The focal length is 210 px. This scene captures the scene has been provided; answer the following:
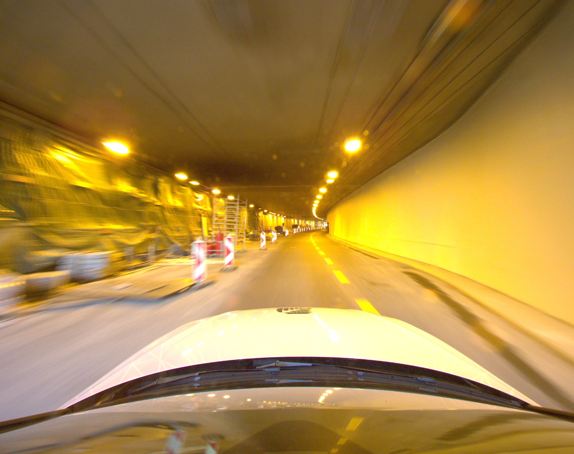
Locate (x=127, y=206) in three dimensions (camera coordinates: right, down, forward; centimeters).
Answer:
(-674, -80, 886)

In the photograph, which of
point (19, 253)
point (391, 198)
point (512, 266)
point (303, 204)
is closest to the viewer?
point (512, 266)

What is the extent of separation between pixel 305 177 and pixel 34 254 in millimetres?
11063

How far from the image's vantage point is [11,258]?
16.5 ft

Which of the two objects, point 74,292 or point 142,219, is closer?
point 74,292

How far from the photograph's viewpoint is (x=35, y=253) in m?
5.45

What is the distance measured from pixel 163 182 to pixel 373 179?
11942 mm

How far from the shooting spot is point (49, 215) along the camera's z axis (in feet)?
19.7

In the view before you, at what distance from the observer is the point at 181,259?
400 inches

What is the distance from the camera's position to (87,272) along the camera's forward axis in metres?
6.13

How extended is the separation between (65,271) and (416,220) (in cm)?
1123

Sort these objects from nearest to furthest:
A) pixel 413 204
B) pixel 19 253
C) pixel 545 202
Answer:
pixel 545 202, pixel 19 253, pixel 413 204

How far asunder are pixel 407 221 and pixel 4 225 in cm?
1256

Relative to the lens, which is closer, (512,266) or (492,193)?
(512,266)

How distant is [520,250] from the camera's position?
12.7ft

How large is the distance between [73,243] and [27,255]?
120cm

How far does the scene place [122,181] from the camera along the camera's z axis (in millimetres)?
8658

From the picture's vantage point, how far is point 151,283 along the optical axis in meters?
5.38

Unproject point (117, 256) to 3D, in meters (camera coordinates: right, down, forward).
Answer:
(-5.70, 1.00, 7.06)

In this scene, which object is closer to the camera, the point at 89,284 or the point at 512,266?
the point at 512,266

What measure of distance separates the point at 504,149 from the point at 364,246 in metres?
10.9

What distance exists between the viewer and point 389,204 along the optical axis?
11.1m

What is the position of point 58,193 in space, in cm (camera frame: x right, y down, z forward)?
(-675, -91, 622)
